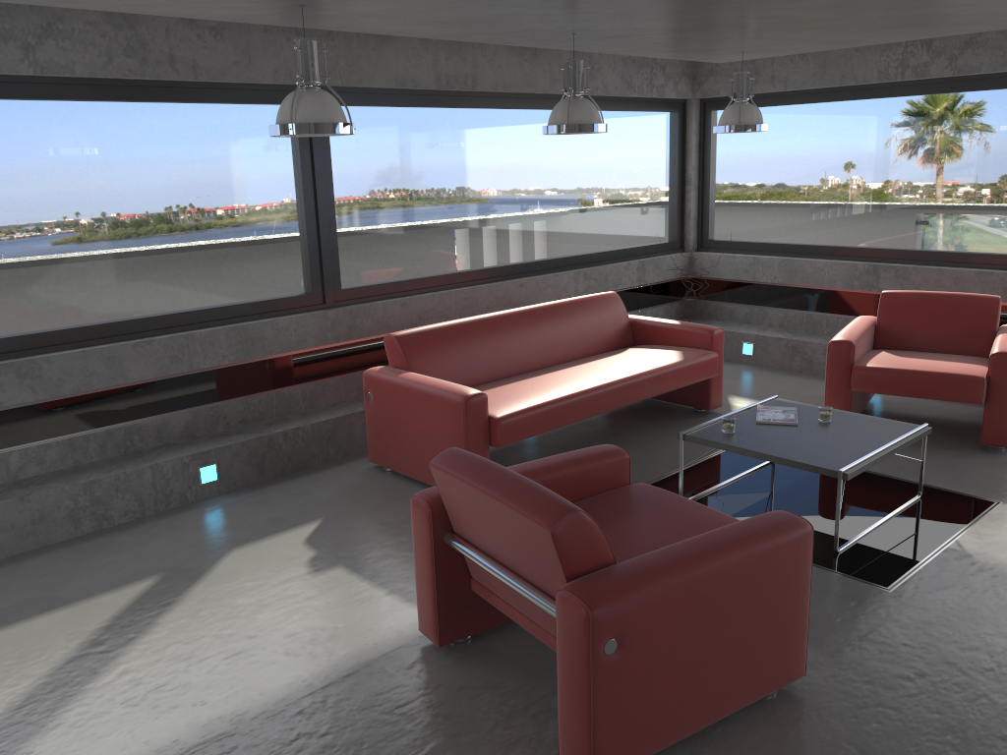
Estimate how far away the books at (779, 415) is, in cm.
513.5
